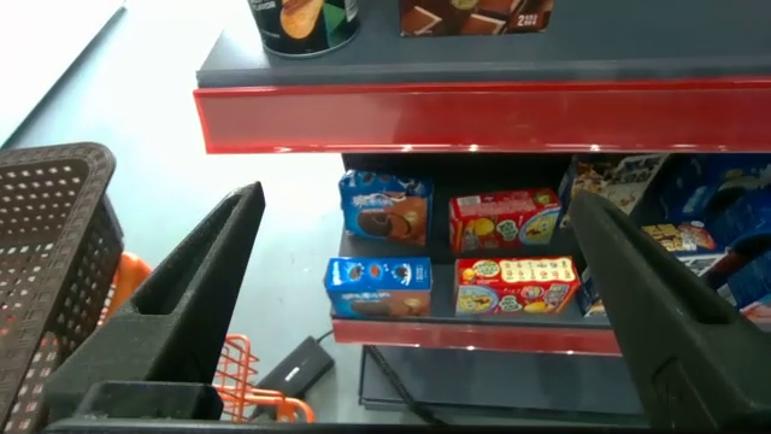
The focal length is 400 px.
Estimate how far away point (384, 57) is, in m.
0.23
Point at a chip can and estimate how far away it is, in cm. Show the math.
Pixel: (306, 28)
Endpoints: (258, 28), (358, 28)
Apparent size = 358 - 258 = 100 px
Real size ≈ 6.0 cm
Distance = focal length · real size / apparent size = 400 · 6.0 / 100 = 24.0 cm
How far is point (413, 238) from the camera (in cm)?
61.9
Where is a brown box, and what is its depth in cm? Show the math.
Pixel: (431, 17)
Endpoints: (400, 18), (548, 18)
Apparent size = 548 - 400 = 148 px
Real size ≈ 8.6 cm
Distance = focal length · real size / apparent size = 400 · 8.6 / 148 = 23.2 cm
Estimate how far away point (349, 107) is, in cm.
23.2
